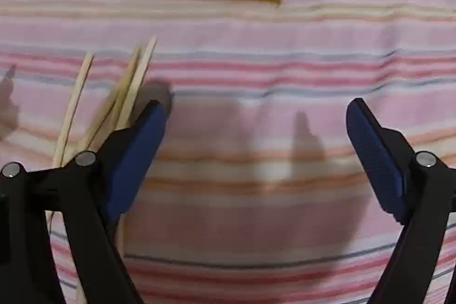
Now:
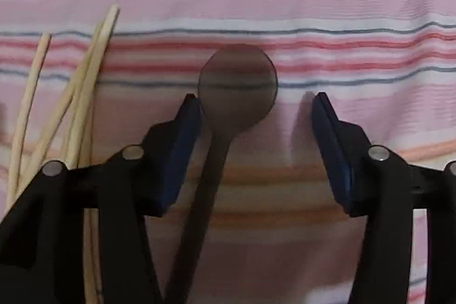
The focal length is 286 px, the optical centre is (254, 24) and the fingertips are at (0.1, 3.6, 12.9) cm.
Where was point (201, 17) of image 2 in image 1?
[219, 47]
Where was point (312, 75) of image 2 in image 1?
[300, 88]
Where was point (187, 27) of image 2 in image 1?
[208, 54]
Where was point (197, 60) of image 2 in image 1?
[217, 76]
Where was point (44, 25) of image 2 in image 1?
[85, 46]
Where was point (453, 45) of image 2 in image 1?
[417, 67]
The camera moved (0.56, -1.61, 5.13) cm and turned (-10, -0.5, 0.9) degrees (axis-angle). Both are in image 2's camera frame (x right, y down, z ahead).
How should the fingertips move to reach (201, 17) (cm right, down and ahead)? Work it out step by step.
Same point in image 1: (219, 47)
Lens distortion: small
Without the rotation = (219, 47) rotated by (10, 0.5, -0.9) degrees = (221, -3)
Disparity in x = 221 − 201 = 20 px
Pixels from centre = 221 − 254 = -33 px
Depth = (focal length × move right − pixels from centre × move ahead) / disparity = (286 × 0.56 − (-33) × 5.13) / 20 = (160.16 − (-169.29)) / 20 = 329.45 / 20 = 16.5 cm
Right of the camera = (x − centre x) × depth / focal length = (201 − 254) × 16.5 / 286 = -3.1 cm
Down from the camera = (y − centre y) × depth / focal length = (17 − 24) × 16.5 / 286 = -0.4 cm
Offset = (right, down, depth) − fingertips = (-3.1, -0.4, 16.5) − (0.1, 3.6, 12.9) = (-3.2, -4.0, 3.6) cm
Would closing now pinch that exact spot? no
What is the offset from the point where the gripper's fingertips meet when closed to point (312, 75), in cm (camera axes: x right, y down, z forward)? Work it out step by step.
Same point in image 1: (300, 88)
Lens distortion: small
Without the rotation = (300, 88) rotated by (10, 0.5, -0.9) degrees = (302, 36)
Disparity in y = 36 − 75 = -39 px
Pixels from centre = 36 − 24 = 12 px
Depth = (focal length × move down − pixels from centre × move ahead) / disparity = (286 × (-1.61) − 12 × 5.13) / (-39) = (-460.46 − 61.56) / (-39) = -522.02 / (-39) = 13.4 cm
Right of the camera = (x − centre x) × depth / focal length = (312 − 254) × 13.4 / 286 = 2.7 cm
Down from the camera = (y − centre y) × depth / focal length = (75 − 24) × 13.4 / 286 = 2.4 cm
Offset = (right, down, depth) − fingertips = (2.7, 2.4, 13.4) − (0.1, 3.6, 12.9) = (2.6, -1.2, 0.5) cm
Would closing now pinch that exact spot? maybe
